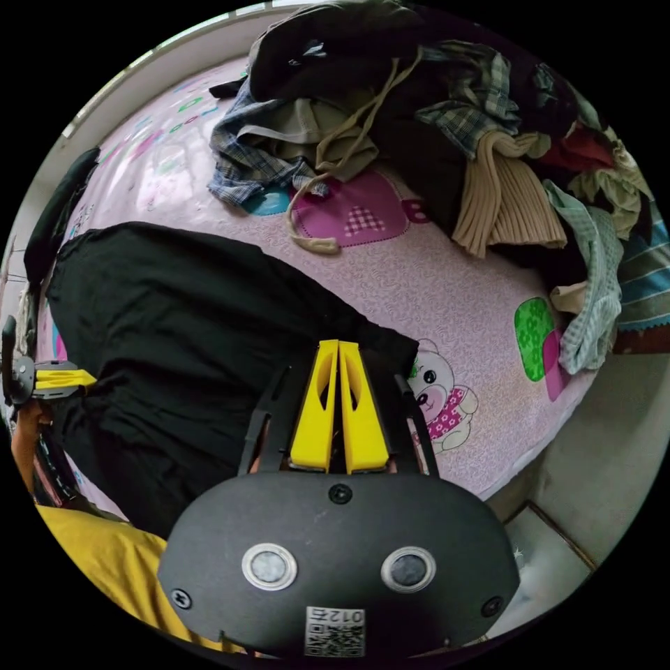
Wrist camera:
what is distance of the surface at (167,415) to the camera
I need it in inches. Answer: 5.2 inches.
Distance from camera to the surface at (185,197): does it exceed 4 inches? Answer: Yes.
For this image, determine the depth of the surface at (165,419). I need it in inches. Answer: 5.2 inches.
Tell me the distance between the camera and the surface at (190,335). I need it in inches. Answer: 5.5 inches.
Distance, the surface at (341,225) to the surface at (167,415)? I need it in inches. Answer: 9.4 inches.
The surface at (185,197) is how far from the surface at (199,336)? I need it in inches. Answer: 7.1 inches.
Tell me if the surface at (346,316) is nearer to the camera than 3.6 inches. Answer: No.
